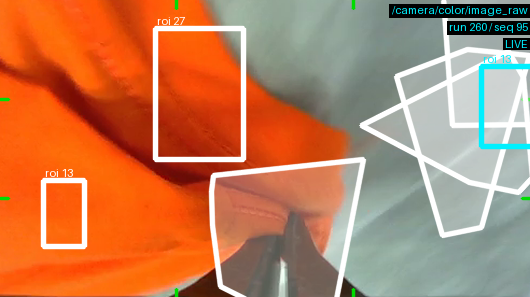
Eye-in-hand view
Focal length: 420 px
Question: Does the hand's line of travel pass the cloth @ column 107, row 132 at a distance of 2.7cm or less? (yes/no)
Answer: no

